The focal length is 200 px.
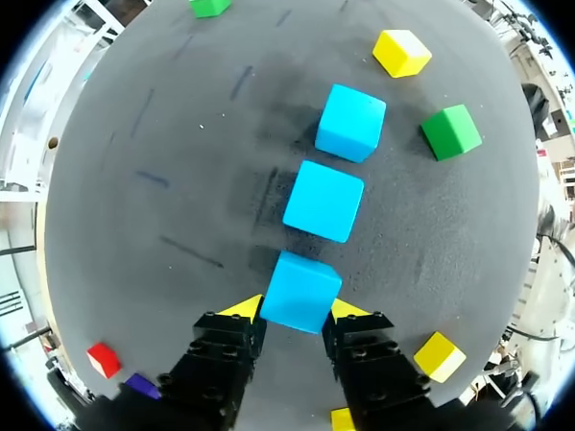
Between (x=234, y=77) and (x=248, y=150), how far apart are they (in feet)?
0.207

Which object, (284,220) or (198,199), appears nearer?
(284,220)

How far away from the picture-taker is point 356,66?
0.380ft

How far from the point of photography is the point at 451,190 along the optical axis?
0.369 ft

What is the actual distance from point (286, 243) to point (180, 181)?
81 mm

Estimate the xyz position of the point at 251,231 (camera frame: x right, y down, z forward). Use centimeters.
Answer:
(-2.1, 1.0, 11.9)

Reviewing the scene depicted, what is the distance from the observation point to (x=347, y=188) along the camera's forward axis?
86 millimetres

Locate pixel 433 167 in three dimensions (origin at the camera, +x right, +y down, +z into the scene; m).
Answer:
(0.103, -0.035, 0.113)

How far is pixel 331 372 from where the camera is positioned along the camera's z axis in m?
0.116

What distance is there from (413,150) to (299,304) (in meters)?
0.121

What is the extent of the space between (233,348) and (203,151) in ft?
0.375

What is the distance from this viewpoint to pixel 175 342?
0.121 metres

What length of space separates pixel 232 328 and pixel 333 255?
72 mm

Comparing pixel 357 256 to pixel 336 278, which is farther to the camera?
pixel 357 256

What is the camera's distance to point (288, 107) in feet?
0.387

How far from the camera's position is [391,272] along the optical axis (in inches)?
4.52

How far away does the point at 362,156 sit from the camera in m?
0.103

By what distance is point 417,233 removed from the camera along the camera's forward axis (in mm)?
114

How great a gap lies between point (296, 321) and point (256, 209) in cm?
6.6

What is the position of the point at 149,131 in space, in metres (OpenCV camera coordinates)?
(-0.110, -0.067, 0.122)
